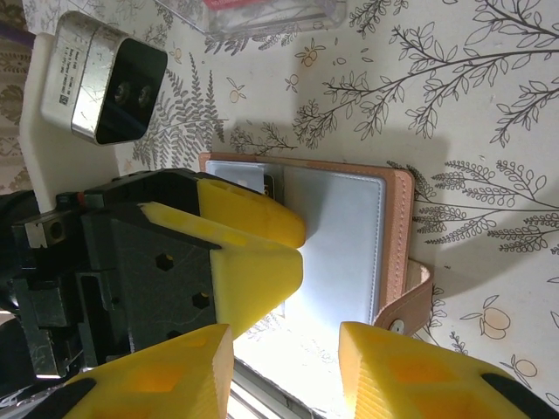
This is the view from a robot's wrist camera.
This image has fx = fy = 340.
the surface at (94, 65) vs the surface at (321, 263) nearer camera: surface at (94, 65)
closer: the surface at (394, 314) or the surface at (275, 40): surface at (394, 314)
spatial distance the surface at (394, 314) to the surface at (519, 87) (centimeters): 9
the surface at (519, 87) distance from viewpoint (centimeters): 12
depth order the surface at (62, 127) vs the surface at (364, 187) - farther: surface at (364, 187)
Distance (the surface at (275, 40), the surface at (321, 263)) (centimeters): 12
